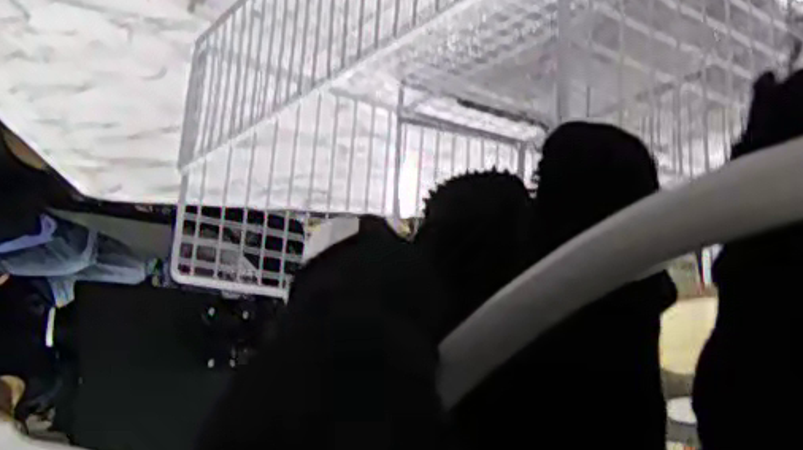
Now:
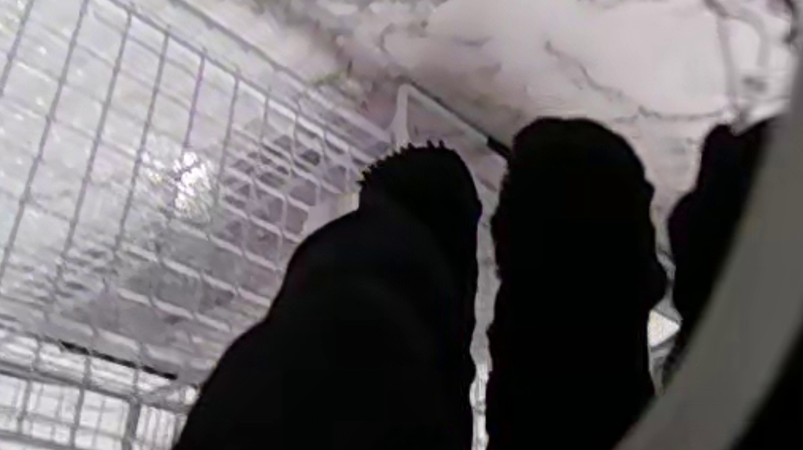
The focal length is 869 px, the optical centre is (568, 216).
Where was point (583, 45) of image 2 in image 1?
out of view
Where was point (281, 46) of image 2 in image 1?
out of view
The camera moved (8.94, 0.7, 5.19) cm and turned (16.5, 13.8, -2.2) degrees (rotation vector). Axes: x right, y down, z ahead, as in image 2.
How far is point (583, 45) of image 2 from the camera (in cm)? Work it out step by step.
Same point in image 1: out of view, so can't triangulate
Estimated depth ≈ 33.0 cm
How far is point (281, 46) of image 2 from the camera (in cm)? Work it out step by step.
Same point in image 1: out of view, so can't triangulate
Estimated depth ≈ 32.3 cm
